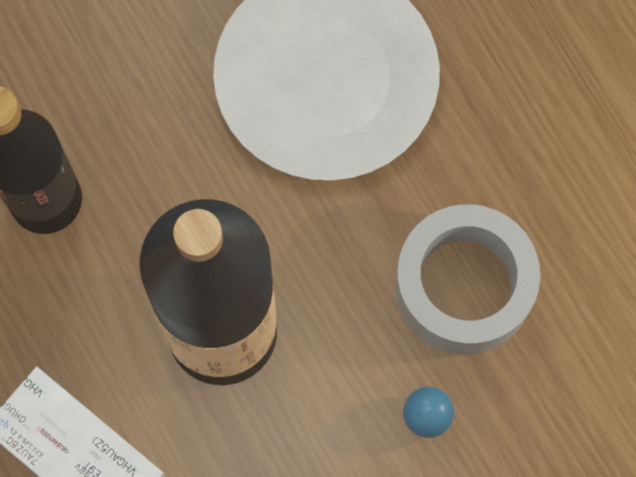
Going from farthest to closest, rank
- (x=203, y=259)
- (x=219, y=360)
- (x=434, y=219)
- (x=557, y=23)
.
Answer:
(x=557, y=23) > (x=434, y=219) > (x=219, y=360) > (x=203, y=259)

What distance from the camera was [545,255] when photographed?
4.585ft

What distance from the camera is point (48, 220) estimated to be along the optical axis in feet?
4.479

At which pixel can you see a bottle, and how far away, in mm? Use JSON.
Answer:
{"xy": [211, 289], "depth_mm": 1118}

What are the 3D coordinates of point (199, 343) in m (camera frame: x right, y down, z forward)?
(-0.083, 0.074, 1.207)

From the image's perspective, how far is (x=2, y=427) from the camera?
1286 mm

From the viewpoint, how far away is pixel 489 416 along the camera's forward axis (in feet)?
4.476

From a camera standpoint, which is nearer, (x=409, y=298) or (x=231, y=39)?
(x=409, y=298)

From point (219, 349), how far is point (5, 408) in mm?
183

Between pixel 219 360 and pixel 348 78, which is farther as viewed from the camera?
pixel 348 78

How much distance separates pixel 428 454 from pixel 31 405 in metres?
0.312

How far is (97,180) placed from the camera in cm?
141.2

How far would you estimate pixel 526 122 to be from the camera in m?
1.426

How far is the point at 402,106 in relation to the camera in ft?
4.652

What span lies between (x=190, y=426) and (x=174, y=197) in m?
0.189

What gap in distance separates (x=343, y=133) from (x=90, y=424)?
1.060ft

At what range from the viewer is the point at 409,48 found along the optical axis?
143.0 cm

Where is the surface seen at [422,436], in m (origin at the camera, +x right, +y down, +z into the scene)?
(0.081, 0.153, 1.338)
